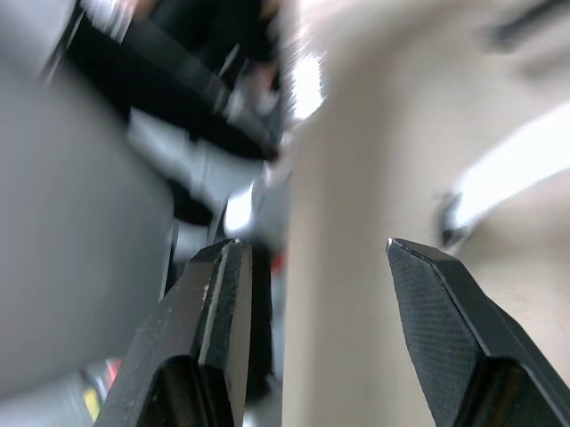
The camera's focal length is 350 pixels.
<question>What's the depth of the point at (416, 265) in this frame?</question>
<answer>7.7 centimetres.</answer>
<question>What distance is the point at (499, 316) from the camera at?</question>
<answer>6.2 centimetres.</answer>
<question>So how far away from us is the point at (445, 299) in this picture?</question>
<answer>6.7 centimetres.</answer>
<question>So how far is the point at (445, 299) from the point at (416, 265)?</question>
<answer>1.1 centimetres.</answer>
